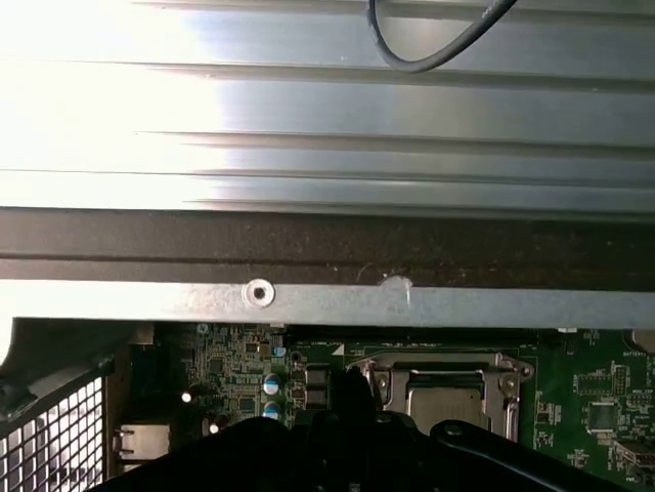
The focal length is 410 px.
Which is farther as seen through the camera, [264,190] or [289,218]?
[264,190]

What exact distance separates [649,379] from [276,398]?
211 millimetres

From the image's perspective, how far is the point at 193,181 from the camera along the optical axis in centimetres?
24.5

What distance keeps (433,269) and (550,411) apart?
0.210 meters

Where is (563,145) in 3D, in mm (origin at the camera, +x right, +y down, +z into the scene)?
(148, -67, 249)

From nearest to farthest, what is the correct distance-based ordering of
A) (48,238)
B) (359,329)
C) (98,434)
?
1. (48,238)
2. (98,434)
3. (359,329)

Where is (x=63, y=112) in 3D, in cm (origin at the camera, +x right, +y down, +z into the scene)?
(-15.5, -8.4, 23.8)

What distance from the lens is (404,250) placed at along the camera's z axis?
6.8cm

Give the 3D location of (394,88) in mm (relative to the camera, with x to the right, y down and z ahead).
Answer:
(42, -99, 244)

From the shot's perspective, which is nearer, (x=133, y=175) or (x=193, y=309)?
(x=193, y=309)

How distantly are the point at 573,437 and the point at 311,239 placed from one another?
0.239 metres

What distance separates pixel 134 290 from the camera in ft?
0.224

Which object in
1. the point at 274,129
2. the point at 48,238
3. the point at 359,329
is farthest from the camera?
the point at 274,129

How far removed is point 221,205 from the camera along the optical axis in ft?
0.812

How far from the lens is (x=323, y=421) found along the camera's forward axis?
115 millimetres

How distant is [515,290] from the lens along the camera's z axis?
0.070m

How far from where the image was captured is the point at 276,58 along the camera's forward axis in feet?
0.787

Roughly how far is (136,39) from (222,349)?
18.7cm

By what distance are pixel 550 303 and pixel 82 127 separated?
0.263m

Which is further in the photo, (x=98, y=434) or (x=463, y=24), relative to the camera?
(x=463, y=24)

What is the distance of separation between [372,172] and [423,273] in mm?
187

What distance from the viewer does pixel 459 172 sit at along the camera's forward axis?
0.250m

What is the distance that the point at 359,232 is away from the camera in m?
0.068
